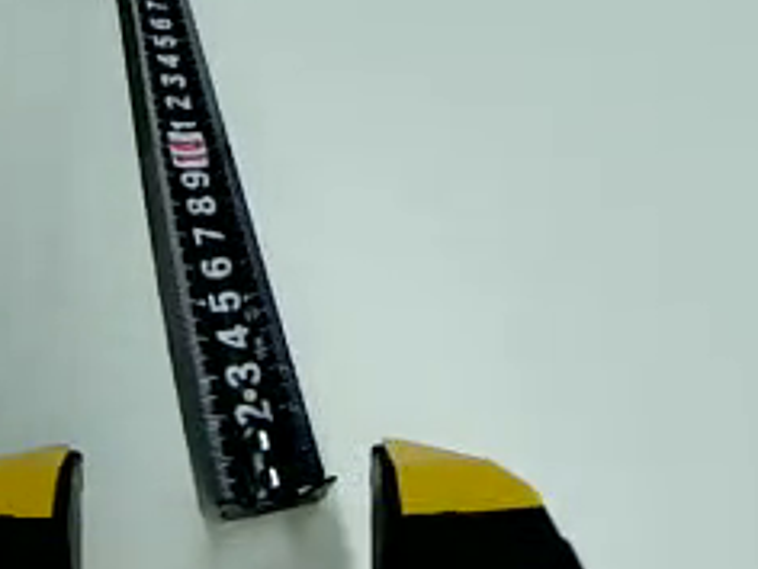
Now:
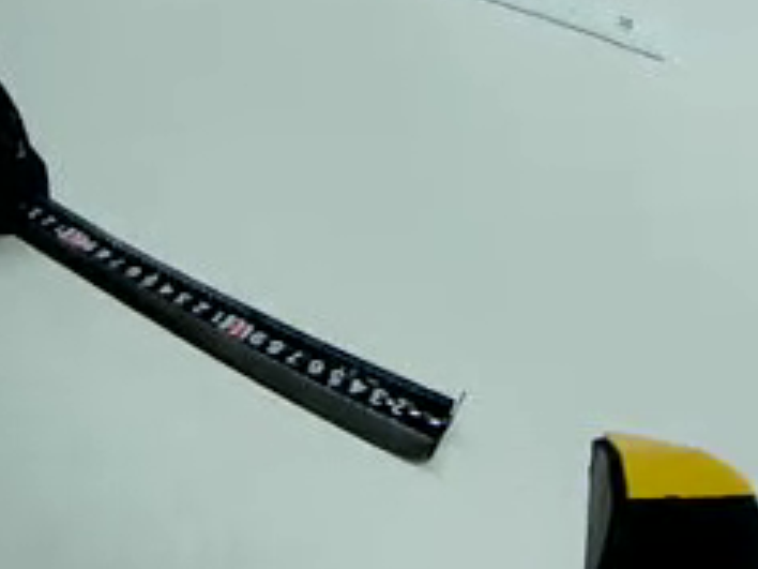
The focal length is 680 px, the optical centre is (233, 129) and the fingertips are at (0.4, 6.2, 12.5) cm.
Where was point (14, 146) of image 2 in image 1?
out of view
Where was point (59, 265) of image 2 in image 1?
out of view
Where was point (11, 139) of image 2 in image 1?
out of view
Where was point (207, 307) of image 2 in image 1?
[187, 107]
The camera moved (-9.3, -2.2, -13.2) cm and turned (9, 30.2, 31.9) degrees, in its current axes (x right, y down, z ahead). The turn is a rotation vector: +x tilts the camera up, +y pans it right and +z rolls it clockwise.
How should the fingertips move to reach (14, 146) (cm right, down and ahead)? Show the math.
Same point in image 1: out of view, so can't triangulate
Depth ≈ 33.9 cm
Right of the camera ≈ -11.3 cm
Down from the camera ≈ 0.9 cm
Offset = (right, down, depth) - fingertips = (-11.3, 0.9, 33.9) - (0.4, 6.2, 12.5) = (-11.7, -5.3, 21.4) cm
Between the fingers? no
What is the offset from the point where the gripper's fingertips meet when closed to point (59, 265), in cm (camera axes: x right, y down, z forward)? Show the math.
Same point in image 1: out of view, so can't triangulate
Depth ≈ 33.7 cm
Right of the camera ≈ -9.0 cm
Down from the camera ≈ 7.0 cm
Offset = (right, down, depth) - fingertips = (-9.0, 7.0, 33.7) - (0.4, 6.2, 12.5) = (-9.4, 0.8, 21.2) cm
Between the fingers? no
